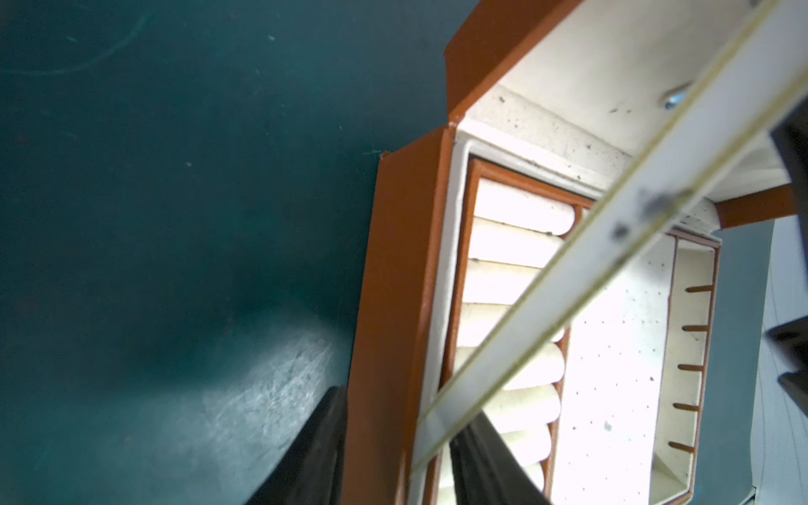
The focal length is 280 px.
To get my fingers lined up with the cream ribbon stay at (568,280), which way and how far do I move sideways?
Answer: Right by 1.3 in.
